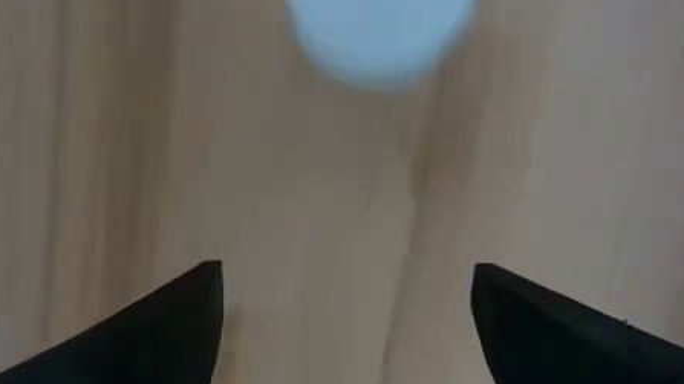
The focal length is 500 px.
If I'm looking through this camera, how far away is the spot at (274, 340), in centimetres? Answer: 22.6
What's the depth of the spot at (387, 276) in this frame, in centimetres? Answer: 22.1
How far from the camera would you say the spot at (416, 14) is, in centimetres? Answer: 11.0
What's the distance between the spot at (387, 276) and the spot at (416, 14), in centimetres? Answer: 13.4
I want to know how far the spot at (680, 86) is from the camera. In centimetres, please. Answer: 20.6
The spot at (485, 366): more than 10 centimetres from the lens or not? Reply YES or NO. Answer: YES
